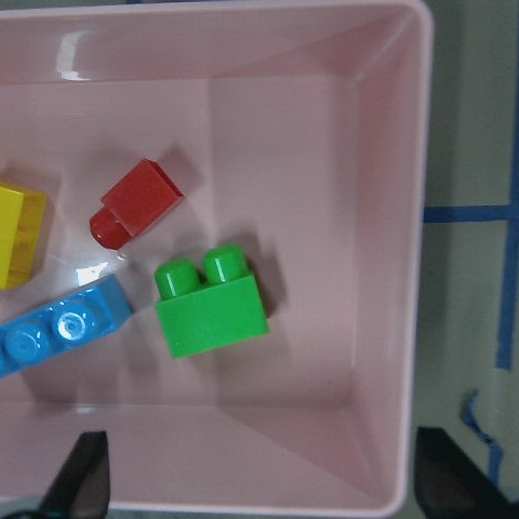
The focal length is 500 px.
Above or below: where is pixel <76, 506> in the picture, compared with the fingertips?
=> below
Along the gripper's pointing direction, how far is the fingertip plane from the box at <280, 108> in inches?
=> 6.9 inches
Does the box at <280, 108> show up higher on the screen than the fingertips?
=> yes
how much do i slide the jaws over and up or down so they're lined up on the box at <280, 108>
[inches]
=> 1.0 inches right / 5.3 inches up
